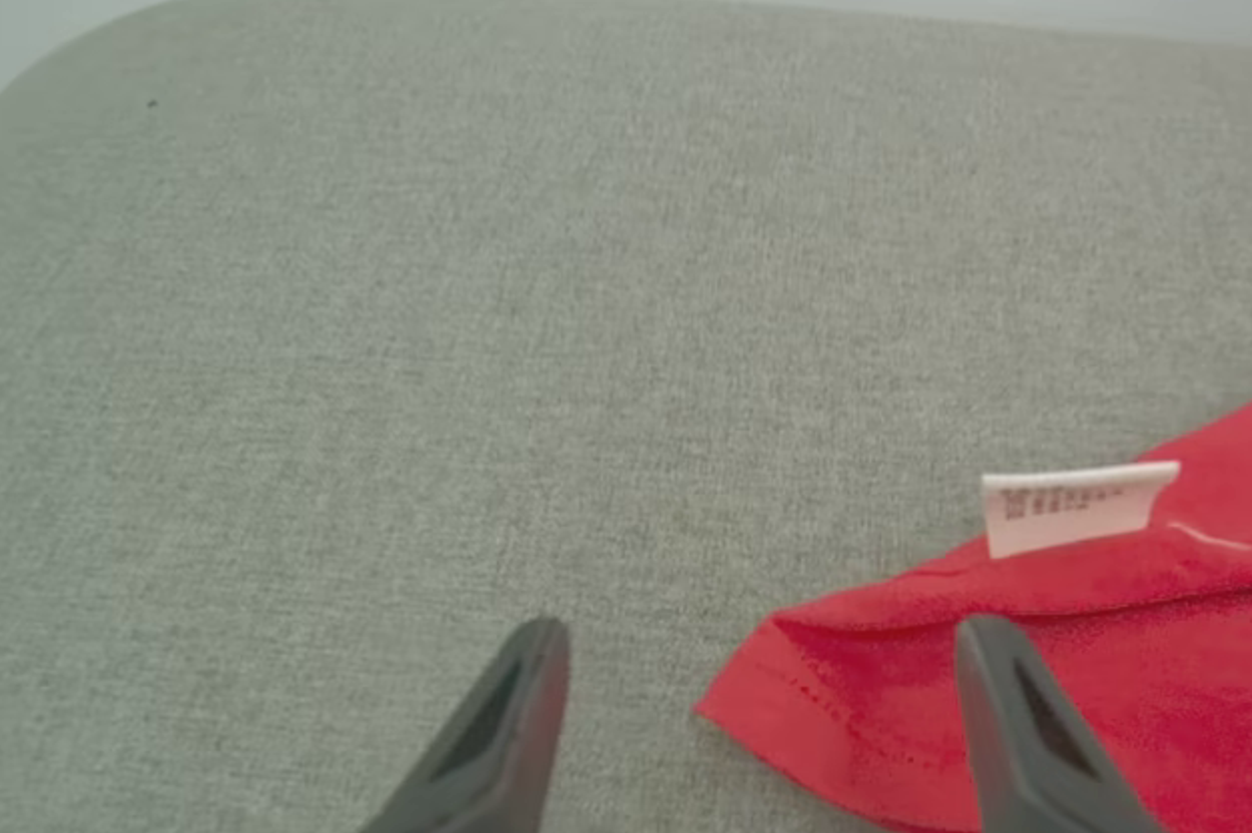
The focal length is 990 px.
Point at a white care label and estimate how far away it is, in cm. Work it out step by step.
Position in the image: (1060, 507)
Endpoints: (986, 517), (1152, 503)
Span in pixels = sqrt((1152 - 986)**2 + (517 - 503)**2) = 167 px
Real span ~ 2.7 cm
Distance from the camera = focal length * real span / span in pixels = 990 * 2.7 / 167 = 16.0 cm
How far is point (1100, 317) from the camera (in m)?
0.212
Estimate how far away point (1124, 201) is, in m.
0.239
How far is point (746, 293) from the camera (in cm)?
21.8
